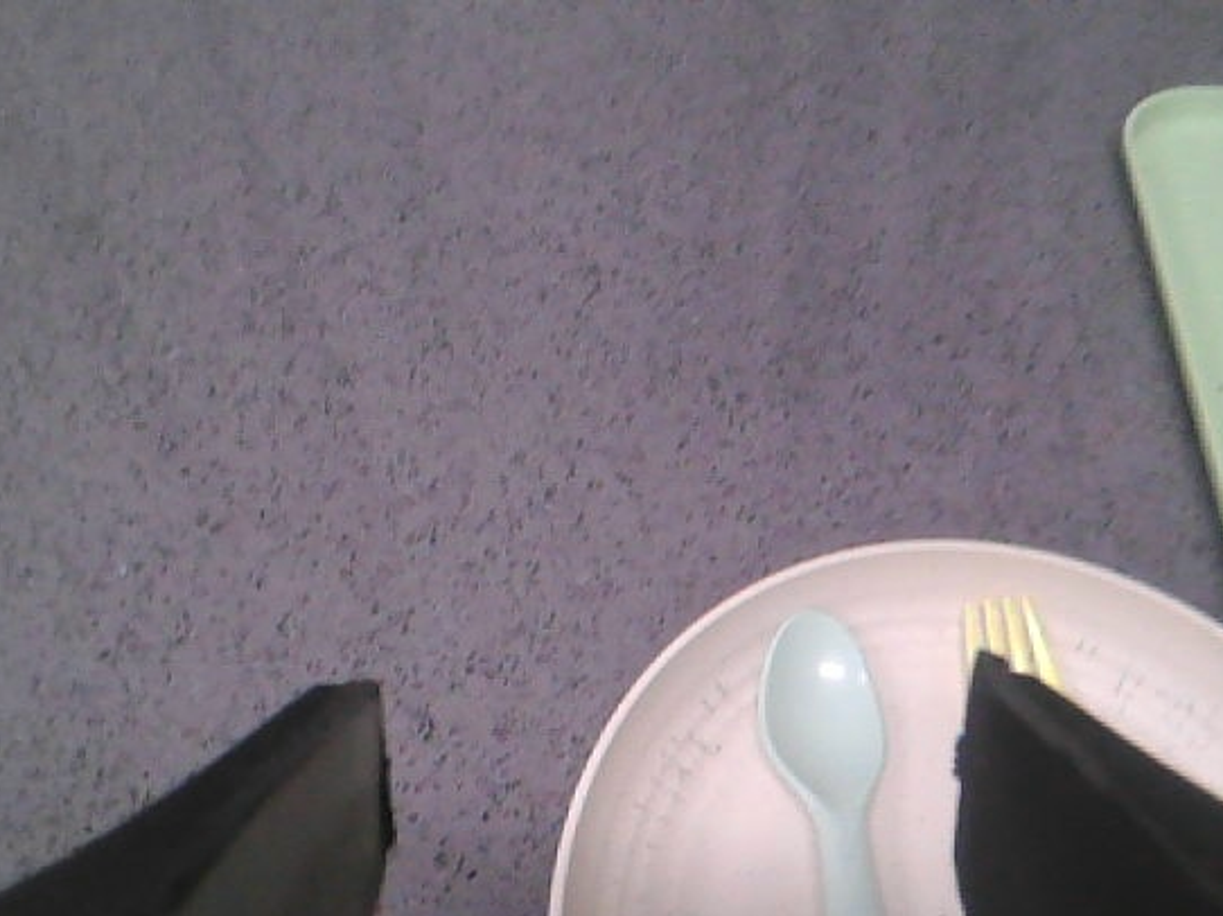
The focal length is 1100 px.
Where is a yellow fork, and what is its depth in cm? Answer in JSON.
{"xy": [1014, 635], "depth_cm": 30.4}
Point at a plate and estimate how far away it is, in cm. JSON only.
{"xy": [714, 901], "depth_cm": 27.4}
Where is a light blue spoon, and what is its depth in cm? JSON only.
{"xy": [838, 768], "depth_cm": 28.6}
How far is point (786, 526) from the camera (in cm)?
33.8
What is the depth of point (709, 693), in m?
0.295
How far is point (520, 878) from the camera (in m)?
0.280
